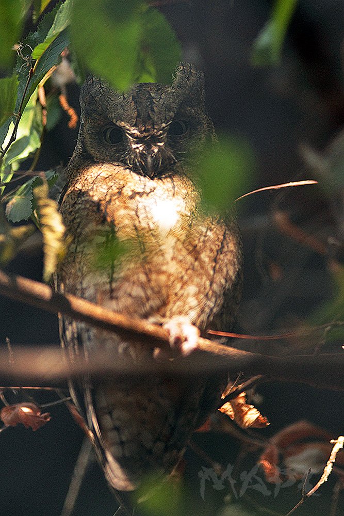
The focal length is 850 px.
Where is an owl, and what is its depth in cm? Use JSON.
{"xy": [146, 265], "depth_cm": 38.7}
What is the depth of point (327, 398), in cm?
52.3
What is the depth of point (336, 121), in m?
0.542
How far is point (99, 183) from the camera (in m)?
0.405
